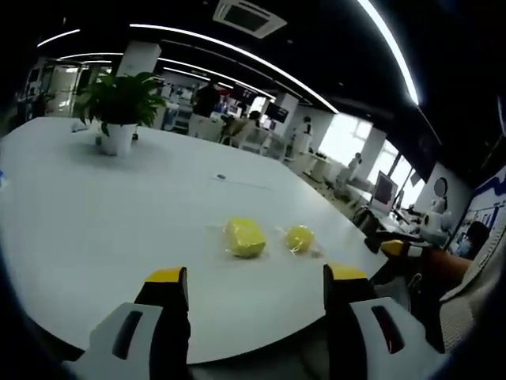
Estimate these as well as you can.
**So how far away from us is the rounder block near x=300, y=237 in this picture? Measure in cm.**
44.8 cm

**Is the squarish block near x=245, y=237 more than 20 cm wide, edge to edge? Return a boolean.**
False

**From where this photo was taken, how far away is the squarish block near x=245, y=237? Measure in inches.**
14.1 in

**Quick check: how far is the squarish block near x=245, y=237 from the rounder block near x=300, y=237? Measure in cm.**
17.5 cm

